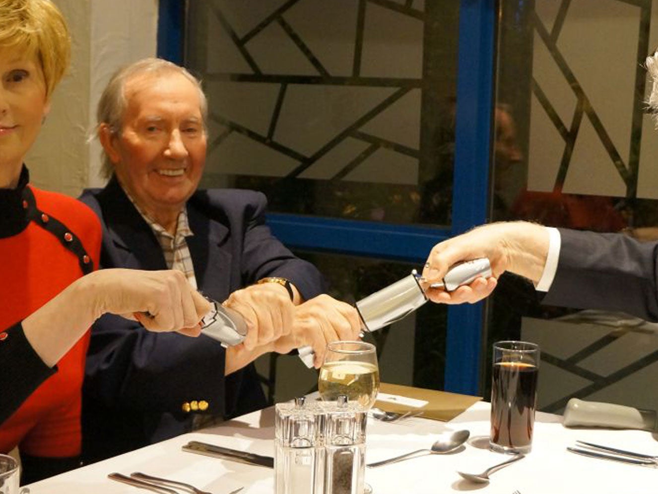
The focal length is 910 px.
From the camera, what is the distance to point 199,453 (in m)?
1.58

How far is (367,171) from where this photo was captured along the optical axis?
330cm

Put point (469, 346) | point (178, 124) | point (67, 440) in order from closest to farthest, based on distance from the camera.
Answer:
1. point (67, 440)
2. point (178, 124)
3. point (469, 346)

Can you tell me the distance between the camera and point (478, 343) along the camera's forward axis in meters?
3.02

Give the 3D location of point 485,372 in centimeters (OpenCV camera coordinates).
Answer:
(52, 42, 303)

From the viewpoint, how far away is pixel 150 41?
358cm

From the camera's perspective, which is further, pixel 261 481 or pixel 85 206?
pixel 85 206

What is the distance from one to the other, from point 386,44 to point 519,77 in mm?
513

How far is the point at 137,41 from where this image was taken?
138 inches

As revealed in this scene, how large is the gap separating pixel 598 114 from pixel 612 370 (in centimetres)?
83

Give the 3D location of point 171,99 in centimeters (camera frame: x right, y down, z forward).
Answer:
(-40, -38, 237)

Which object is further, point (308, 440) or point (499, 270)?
point (499, 270)

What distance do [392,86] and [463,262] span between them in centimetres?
143

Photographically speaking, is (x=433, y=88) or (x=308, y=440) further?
(x=433, y=88)

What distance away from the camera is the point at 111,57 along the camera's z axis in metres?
3.35

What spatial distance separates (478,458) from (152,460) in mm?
552

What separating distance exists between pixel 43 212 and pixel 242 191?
0.68 m

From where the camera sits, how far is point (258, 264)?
7.92 feet

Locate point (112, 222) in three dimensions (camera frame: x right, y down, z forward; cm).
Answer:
(-53, -6, 227)

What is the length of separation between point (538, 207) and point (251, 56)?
1300mm

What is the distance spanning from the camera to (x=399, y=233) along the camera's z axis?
124 inches

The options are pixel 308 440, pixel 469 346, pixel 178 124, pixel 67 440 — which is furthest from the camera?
pixel 469 346

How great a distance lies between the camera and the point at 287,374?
3592mm
